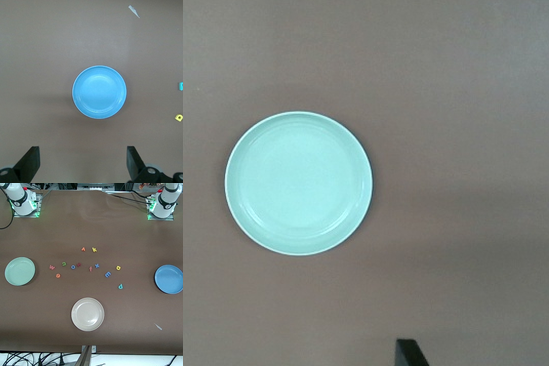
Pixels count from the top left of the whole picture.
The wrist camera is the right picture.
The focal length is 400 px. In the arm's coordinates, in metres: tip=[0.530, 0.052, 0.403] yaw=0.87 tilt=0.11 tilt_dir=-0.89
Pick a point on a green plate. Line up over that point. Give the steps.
Green plate: pixel (298, 183)
Spot straight below the gripper: (303, 183)
Gap right in the image: about -0.007 m
Gap up in the image: about 0.001 m
Image right, in the arm's axes = (cos(yaw), sin(yaw)) = (cos(0.87), sin(0.87)) = (0.645, 0.764)
Image up, in the arm's axes = (-sin(yaw), cos(yaw)) = (-0.764, 0.645)
Move = gap right * image right + gap up * image up = -0.007 * (0.645, 0.764) + 0.001 * (-0.764, 0.645) = (-0.005, -0.005) m
Goal = tip + move = (0.530, 0.052) + (-0.005, -0.005) = (0.525, 0.047) m
Distance to move = sqrt((-0.005)^2 + (-0.005)^2) = 0.007 m
Lined up already (within 0.02 m)? 0.007 < 0.02, so yes
